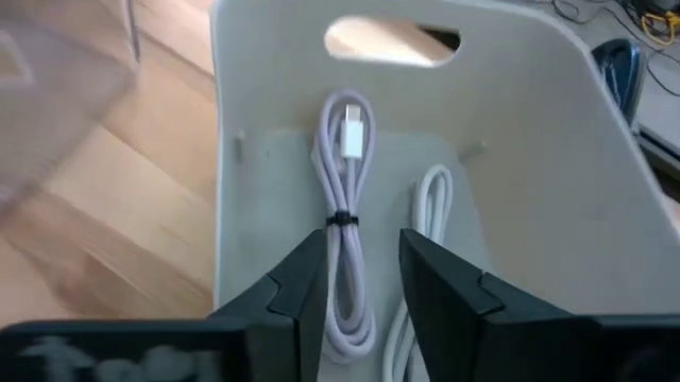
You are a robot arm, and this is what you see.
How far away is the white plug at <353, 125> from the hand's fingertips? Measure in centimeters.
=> 6.6 cm, roughly.
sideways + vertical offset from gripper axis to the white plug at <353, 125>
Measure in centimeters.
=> It's 0.4 cm to the left and 2.8 cm up in the gripper's frame.
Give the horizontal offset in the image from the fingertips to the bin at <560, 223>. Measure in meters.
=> Something like 0.086 m to the right.
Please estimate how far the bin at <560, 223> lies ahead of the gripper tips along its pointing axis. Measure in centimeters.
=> Something like 3.9 cm.
